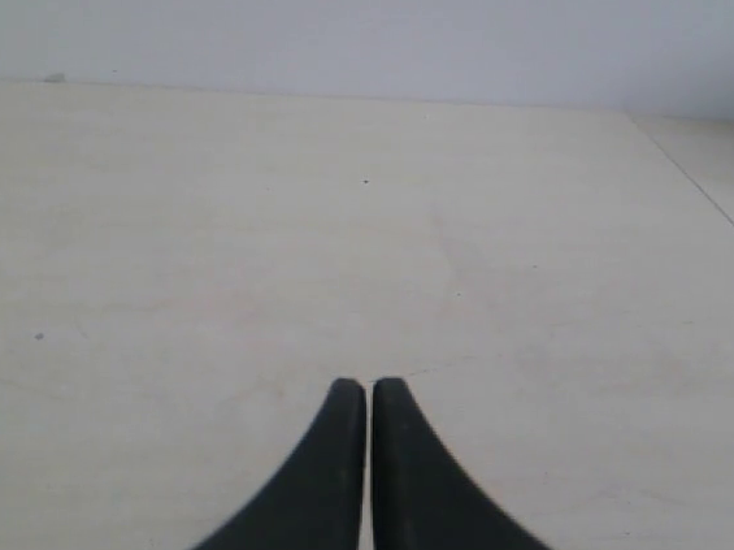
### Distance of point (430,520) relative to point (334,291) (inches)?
13.1 in.

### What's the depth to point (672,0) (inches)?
23.5 in.

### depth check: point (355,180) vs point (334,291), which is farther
Point (355,180).

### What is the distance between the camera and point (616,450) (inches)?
12.7 in.

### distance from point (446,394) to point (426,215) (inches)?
7.0 in.

